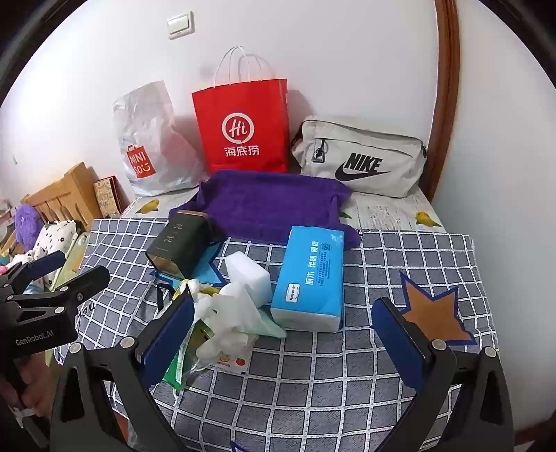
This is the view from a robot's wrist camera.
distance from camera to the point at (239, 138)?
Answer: Approx. 0.504 m
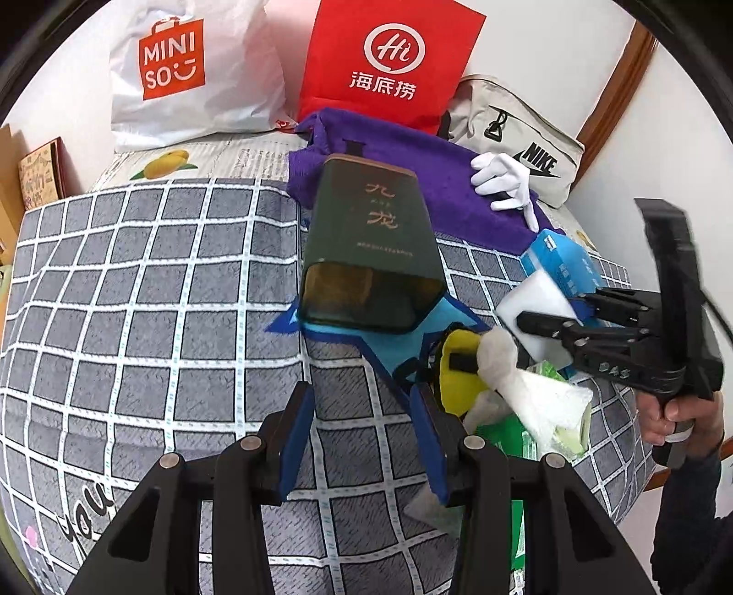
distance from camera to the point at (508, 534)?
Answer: Approx. 0.041 m
